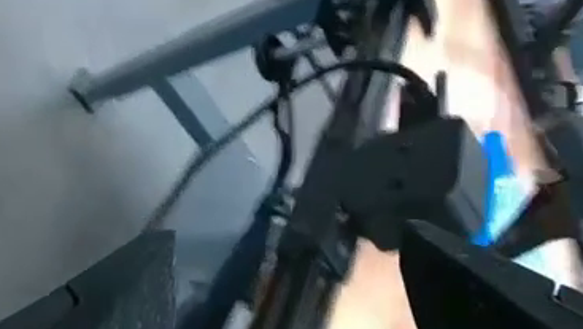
- Is distance camera to the point at 388,216 smaller than 20 inches? Write 1 for yes and 0 for no.
= 1
- Find the distance between the point at 347,110 and the camera. (Unit: inches) Digits only.
= 10.1
- With the point at 547,132 as zero, what's the depth of the point at 491,129? (Unit: inches) Digits only.
= 9.2
